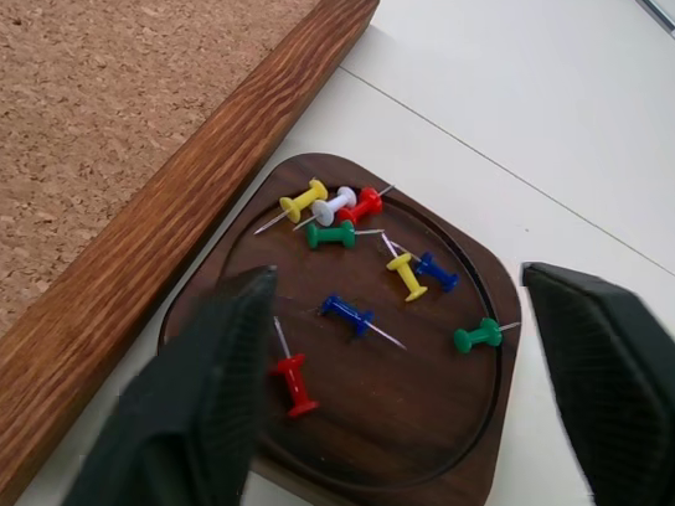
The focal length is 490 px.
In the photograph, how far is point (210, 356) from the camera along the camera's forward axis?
69mm

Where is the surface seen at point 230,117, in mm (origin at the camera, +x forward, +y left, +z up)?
(142, 31, 40)

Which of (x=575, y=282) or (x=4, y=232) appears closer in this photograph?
(x=575, y=282)

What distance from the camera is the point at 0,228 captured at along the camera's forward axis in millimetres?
107

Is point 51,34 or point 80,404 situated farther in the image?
point 51,34

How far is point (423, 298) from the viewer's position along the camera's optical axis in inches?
6.01

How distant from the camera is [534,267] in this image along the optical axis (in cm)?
9.9

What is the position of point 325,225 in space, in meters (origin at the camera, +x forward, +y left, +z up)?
(0.148, 0.004, 0.008)

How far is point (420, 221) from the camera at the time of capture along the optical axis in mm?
165

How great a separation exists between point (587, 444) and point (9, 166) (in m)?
0.131

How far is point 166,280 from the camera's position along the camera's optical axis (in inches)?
4.53

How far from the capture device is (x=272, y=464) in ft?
0.381

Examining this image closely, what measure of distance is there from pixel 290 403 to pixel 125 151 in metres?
0.077

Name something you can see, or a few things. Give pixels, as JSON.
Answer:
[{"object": "dark brown tray", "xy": [449, 437]}]

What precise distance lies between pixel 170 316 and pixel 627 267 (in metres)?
0.209

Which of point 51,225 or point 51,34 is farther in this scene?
point 51,34

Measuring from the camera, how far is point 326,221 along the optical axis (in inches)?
5.77

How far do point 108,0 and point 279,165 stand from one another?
0.074 meters
